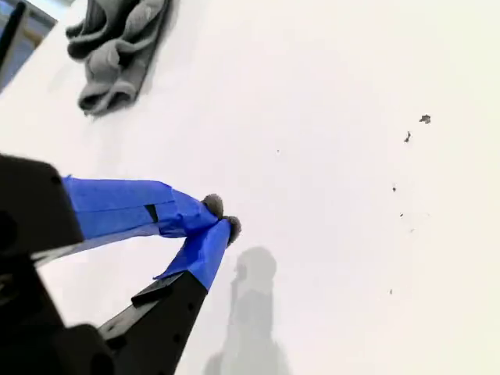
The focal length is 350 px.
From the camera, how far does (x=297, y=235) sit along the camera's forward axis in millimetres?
143

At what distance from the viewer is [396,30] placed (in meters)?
0.14

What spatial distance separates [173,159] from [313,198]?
0.11 metres

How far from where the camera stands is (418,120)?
12.5 centimetres

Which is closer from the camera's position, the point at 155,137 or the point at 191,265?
the point at 191,265

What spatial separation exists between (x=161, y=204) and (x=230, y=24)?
0.579 ft

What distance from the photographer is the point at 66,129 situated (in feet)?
1.26

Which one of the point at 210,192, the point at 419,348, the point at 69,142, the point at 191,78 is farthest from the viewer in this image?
the point at 69,142

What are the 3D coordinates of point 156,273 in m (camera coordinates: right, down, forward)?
(-0.051, 0.046, 0.186)

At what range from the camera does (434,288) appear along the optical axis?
10.5cm

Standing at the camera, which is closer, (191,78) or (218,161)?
(218,161)

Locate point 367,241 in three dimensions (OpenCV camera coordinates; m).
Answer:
(0.040, 0.019, 0.123)

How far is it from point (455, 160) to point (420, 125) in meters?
0.02

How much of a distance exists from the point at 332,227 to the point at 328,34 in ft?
0.32

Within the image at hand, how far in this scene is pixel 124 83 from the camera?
0.30 metres

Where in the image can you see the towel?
(118,43)

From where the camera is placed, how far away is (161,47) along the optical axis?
0.978ft

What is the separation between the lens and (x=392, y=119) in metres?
0.13
